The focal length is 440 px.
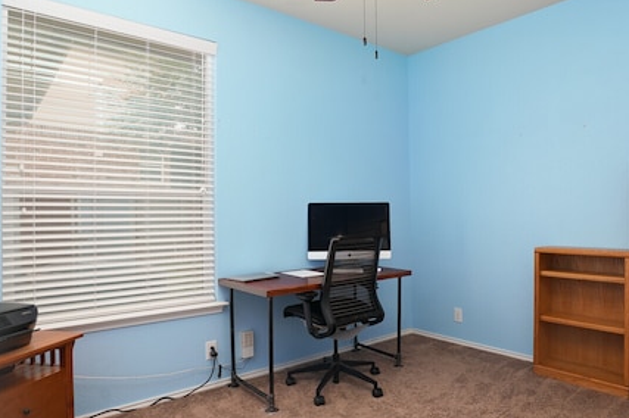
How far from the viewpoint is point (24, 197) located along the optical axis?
2511 millimetres

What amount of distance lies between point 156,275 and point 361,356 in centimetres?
176

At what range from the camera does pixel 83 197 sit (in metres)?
2.68

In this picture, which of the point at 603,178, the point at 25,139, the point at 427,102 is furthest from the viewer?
the point at 427,102

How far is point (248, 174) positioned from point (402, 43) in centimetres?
201

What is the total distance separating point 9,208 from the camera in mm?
2467

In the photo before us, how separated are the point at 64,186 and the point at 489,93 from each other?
324 centimetres

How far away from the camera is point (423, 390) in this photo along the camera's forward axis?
291cm

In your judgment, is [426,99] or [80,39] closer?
[80,39]

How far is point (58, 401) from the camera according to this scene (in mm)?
2164

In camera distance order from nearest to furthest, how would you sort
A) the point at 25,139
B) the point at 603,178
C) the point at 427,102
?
the point at 25,139 < the point at 603,178 < the point at 427,102

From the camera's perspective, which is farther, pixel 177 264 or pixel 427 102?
pixel 427 102

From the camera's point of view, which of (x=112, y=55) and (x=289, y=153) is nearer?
(x=112, y=55)

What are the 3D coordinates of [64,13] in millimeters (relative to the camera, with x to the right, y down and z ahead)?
(-1389, -1090, 2594)

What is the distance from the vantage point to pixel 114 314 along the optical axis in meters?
2.74

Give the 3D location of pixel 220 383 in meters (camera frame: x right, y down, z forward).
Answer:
(-0.65, 1.22, 3.11)

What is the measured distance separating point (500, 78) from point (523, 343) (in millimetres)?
2202

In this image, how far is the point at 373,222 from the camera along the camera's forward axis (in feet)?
11.8

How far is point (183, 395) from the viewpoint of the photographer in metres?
2.94

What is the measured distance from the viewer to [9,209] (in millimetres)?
2466

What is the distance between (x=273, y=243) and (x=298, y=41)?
1.62 m

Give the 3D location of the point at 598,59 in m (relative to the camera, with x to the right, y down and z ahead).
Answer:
(2.04, -1.07, 3.01)

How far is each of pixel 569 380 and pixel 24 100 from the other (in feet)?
12.4
